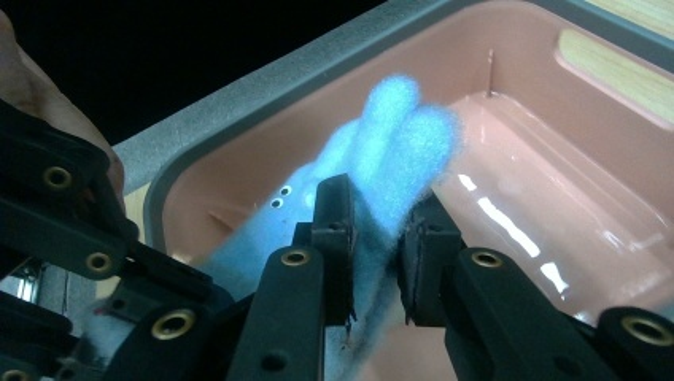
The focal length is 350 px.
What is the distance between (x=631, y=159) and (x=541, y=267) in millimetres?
80

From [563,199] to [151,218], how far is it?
0.251 metres

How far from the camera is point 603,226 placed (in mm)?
202

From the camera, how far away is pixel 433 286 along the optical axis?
0.073 meters

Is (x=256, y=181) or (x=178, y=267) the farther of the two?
(x=256, y=181)

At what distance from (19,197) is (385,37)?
0.201m

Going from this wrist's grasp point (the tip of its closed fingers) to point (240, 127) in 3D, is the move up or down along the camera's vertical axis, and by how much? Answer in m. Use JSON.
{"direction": "up", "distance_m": 0.047}

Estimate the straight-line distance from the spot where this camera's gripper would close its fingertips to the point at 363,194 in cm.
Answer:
2.5

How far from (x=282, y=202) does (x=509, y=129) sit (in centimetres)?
21.0

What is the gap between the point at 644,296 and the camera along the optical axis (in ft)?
0.586

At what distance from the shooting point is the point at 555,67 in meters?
0.213

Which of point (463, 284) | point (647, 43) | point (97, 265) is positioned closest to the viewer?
point (463, 284)

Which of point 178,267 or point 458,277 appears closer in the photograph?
point 458,277

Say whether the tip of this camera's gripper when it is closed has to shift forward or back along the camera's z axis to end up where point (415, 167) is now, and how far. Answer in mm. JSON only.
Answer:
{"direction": "back", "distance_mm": 34}

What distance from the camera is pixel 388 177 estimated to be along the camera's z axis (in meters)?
0.082

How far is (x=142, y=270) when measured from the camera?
96 mm

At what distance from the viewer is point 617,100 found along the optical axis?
186 mm

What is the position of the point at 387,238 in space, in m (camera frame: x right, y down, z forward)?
(0.012, 0.012, 0.084)

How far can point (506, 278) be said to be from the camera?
0.202 ft

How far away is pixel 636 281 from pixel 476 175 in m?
0.105

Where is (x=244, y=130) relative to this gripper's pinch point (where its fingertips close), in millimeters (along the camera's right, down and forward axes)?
(-69, -45, 112)

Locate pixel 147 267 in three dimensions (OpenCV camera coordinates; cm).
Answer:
(-5.3, 2.2, 9.6)

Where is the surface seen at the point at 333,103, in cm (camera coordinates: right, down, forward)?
(-0.2, -5.9, 23.5)

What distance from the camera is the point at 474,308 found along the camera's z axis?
59 mm

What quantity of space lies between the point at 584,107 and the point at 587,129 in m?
0.015

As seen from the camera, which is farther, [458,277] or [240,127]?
[240,127]

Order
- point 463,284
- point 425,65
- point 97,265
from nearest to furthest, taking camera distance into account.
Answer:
point 463,284
point 97,265
point 425,65
